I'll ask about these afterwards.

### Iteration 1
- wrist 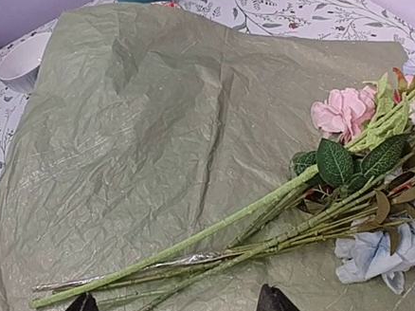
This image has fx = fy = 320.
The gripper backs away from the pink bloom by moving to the left.

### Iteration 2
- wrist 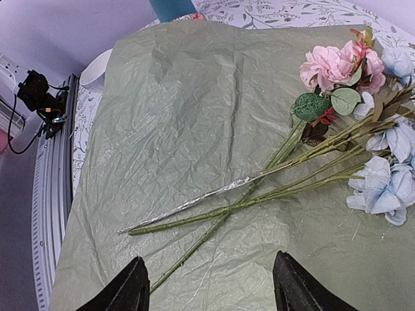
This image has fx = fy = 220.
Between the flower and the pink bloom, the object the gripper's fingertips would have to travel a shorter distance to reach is the flower.
